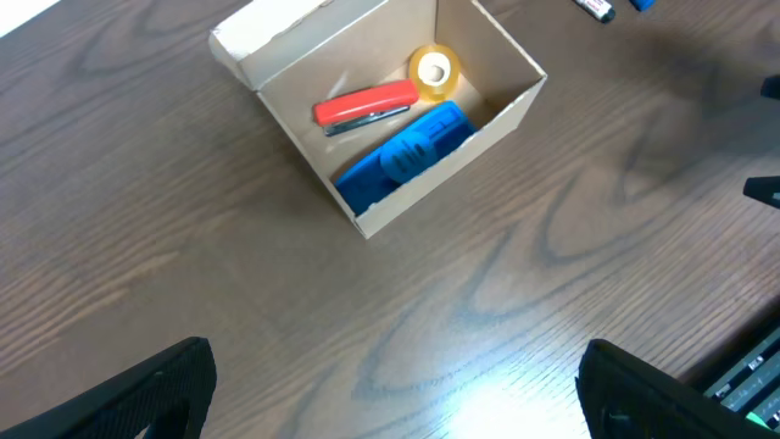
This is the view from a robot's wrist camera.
Q: Verify: TCP axis passes within 3 cm of the blue magnetic whiteboard duster near [432, 138].
A: no
Q: Verify: TCP axis passes within 2.3 cm of the tape roll.
A: no
Q: What's the forward offset of the tape roll from the fingertips along the tool axis? Use a full sentence.
A: For the fingertips to be even with the tape roll, the arm must advance 36.3 cm.
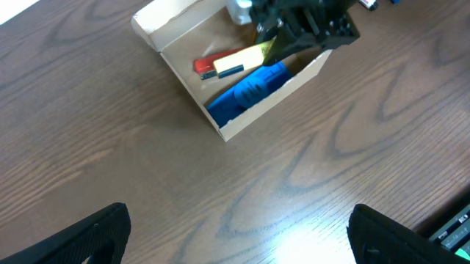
Q: What's the forward offset of the blue magnetic whiteboard duster from the fingertips along the tool axis? Use a full sentence.
A: For the fingertips to be even with the blue magnetic whiteboard duster, the arm must advance 30.5 cm.
